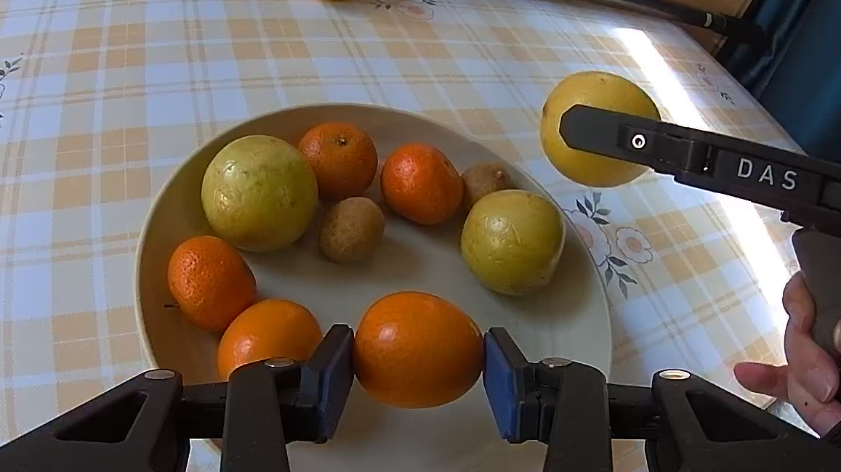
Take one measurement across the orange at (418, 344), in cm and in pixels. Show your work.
Physical size ≈ 3.2 cm
Edges: (418, 292), (418, 407)
Size in pixels = 407 - 292 = 115 px
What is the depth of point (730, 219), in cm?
36.1
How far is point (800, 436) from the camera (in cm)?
6.2
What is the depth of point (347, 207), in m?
0.223
